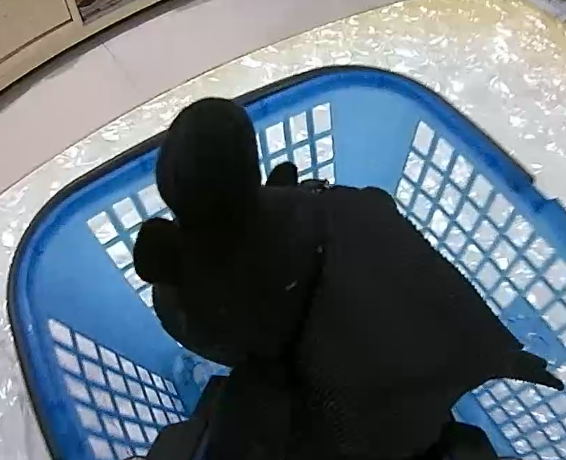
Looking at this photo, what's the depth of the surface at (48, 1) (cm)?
111.6 cm

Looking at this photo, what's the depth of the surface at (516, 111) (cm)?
35.4 cm

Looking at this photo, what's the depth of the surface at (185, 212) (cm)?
8.6 cm

